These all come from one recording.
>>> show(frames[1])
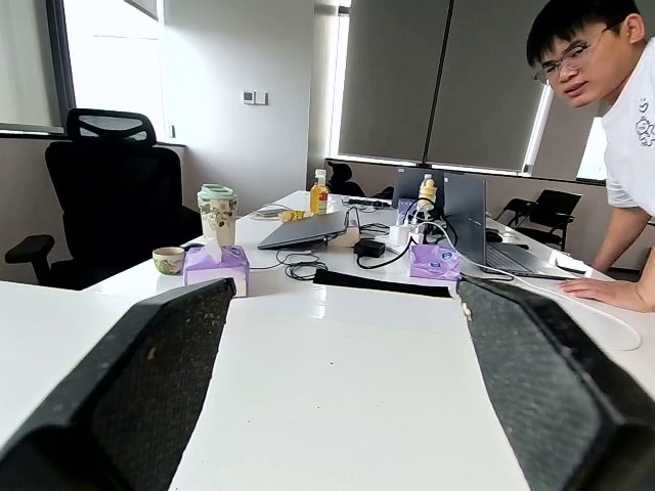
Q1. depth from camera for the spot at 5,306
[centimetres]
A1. 43.8

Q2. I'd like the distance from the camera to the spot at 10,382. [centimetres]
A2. 31.1

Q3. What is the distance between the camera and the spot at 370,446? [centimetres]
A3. 28.5

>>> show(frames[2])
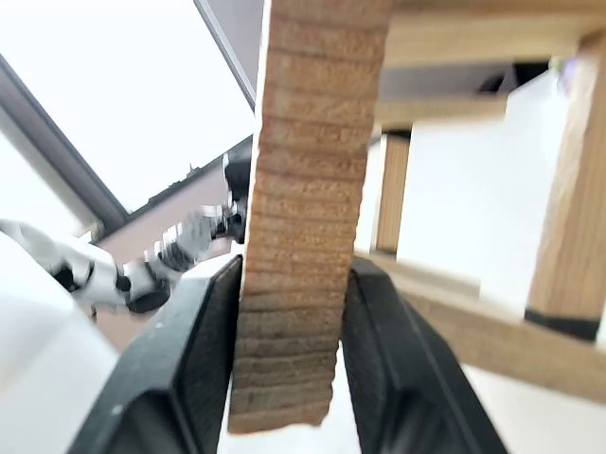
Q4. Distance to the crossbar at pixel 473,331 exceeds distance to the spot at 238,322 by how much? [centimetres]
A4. 2.7

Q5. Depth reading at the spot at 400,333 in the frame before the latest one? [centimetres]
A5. 47.9

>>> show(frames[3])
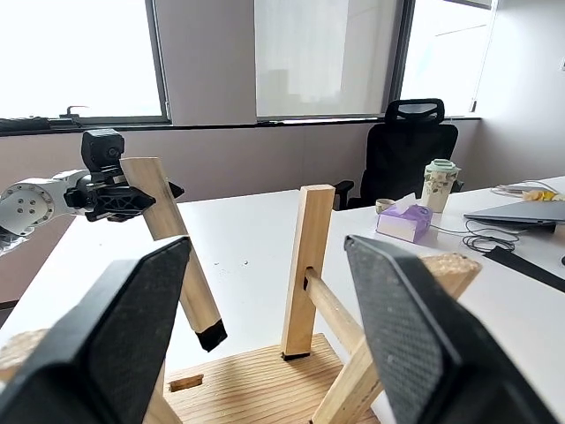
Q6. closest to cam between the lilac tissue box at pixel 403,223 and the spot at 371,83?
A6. lilac tissue box at pixel 403,223

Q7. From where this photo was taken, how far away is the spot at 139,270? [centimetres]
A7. 7.2

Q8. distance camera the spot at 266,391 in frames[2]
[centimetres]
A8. 8.6

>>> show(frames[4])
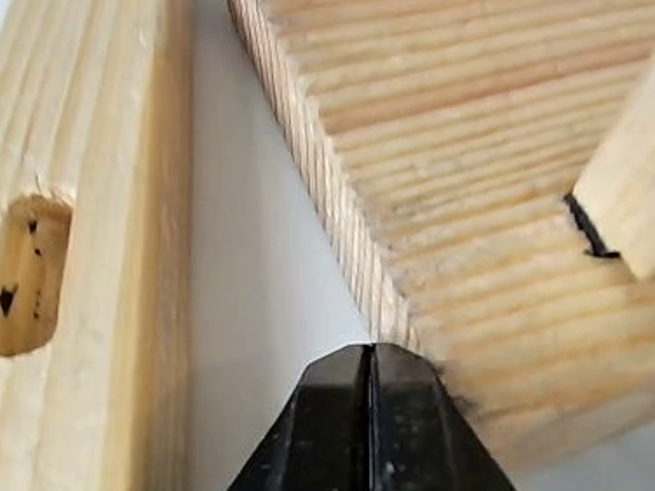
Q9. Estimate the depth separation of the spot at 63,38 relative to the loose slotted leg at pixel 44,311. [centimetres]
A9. 3.5

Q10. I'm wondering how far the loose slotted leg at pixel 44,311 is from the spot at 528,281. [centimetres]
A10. 7.9

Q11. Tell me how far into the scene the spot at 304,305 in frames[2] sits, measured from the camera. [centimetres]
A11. 8.2

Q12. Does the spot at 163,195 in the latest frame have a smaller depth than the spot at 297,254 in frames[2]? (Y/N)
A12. N

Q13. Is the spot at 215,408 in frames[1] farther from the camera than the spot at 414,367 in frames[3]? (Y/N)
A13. Y

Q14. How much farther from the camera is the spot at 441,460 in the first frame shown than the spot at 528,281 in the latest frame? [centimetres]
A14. 19.1

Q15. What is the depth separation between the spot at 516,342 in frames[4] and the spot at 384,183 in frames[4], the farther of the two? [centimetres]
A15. 2.1

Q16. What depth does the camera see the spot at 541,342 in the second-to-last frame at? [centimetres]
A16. 38.1

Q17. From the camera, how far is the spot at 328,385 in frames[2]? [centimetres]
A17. 8.9

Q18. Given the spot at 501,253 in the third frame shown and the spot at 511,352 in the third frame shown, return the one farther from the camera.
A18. spot at 501,253 in the third frame shown

